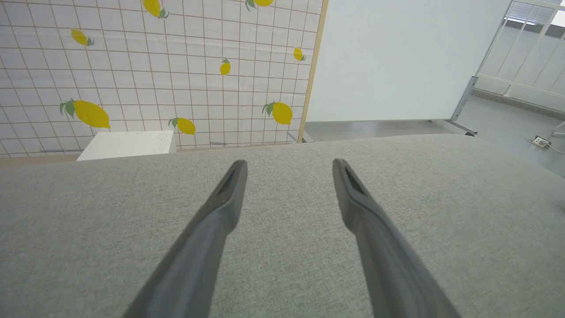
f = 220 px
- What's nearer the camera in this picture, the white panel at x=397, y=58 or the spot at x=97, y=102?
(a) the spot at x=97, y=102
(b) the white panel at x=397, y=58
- a
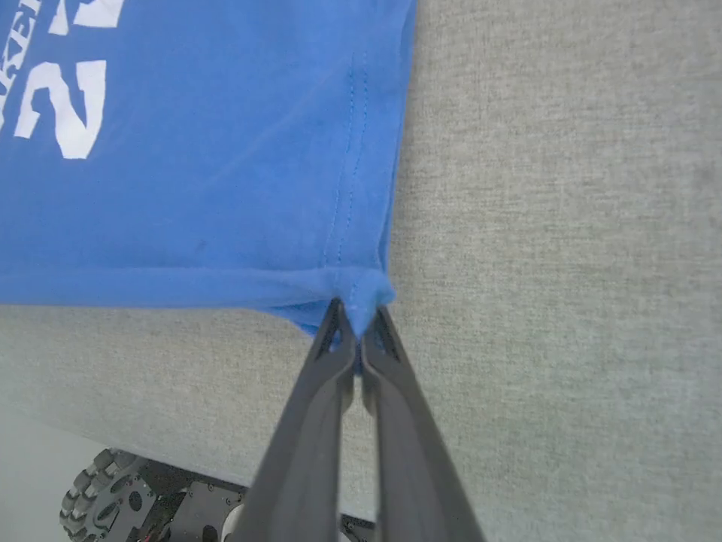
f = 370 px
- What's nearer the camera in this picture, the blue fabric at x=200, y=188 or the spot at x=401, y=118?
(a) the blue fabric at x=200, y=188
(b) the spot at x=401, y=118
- b
